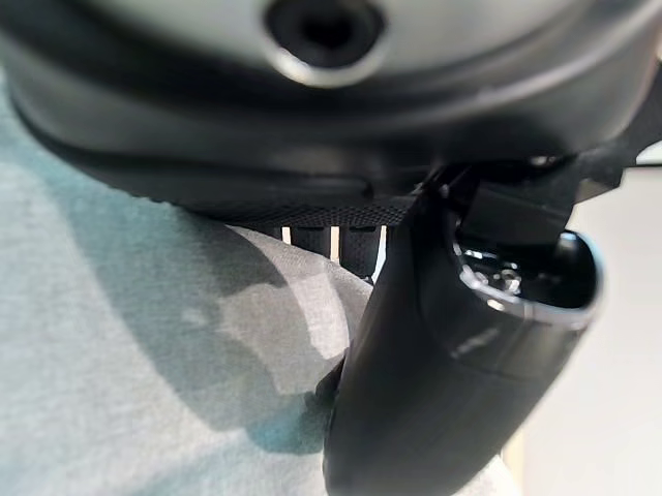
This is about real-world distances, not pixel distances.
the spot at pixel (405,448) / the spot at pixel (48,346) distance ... 8.7 centimeters
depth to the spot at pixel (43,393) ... 6.5 centimeters
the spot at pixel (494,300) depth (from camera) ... 6.2 centimeters
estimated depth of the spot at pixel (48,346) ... 6.8 centimeters
